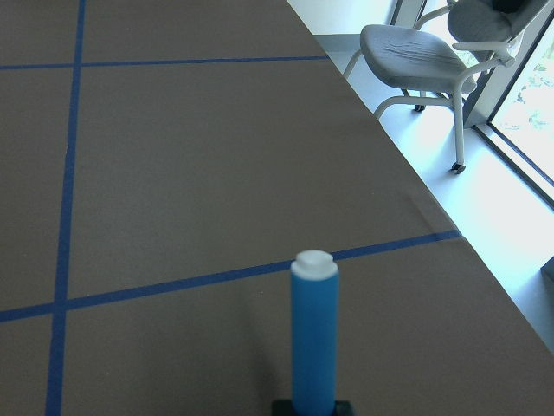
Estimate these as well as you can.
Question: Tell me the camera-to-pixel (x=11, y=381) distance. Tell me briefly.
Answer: The depth is 0.288 m.

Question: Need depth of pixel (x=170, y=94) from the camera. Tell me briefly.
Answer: Roughly 0.558 m.

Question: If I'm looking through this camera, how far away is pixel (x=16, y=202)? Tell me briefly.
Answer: The camera is 0.399 m from pixel (x=16, y=202).

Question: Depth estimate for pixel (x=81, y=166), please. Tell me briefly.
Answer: Roughly 0.443 m from the viewpoint.

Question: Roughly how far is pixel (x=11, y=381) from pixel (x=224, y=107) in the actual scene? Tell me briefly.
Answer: Close to 0.395 m.

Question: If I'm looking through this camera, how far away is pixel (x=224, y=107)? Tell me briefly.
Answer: About 0.555 m from the camera.

